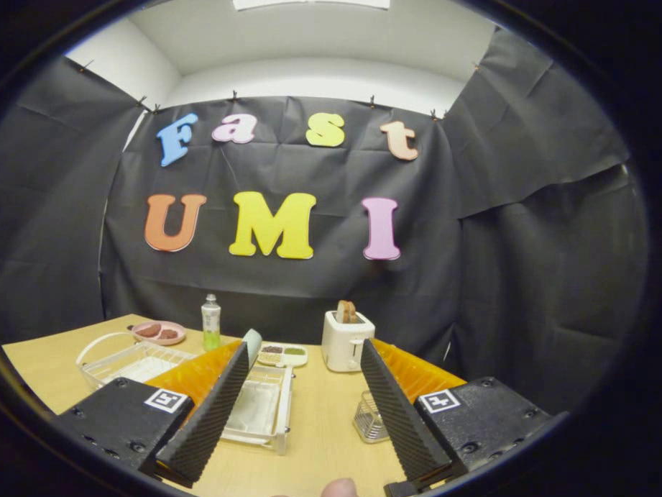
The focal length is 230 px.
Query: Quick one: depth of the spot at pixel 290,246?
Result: 36.5 inches
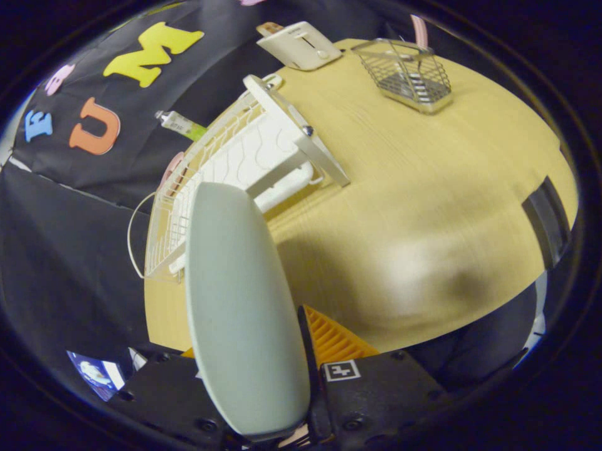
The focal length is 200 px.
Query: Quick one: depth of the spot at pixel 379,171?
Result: 7.4 inches
